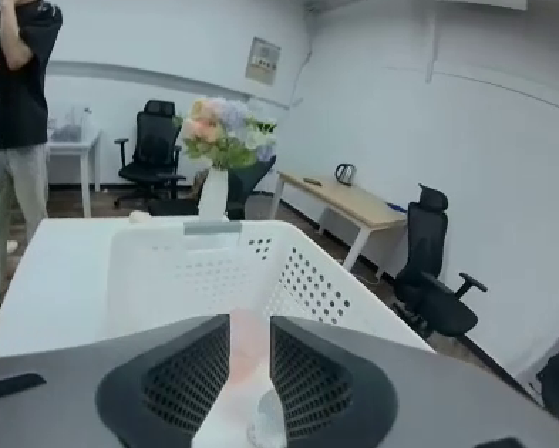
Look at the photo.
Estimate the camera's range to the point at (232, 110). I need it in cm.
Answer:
Approximately 38.8 cm
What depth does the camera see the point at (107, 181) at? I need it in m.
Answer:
Approximately 2.007 m
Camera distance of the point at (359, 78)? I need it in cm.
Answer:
Approximately 221.3 cm
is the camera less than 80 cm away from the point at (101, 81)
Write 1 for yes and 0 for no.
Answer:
0
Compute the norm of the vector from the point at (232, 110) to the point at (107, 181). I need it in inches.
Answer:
Approximately 99.2 in
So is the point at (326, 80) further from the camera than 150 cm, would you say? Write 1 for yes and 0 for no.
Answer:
1
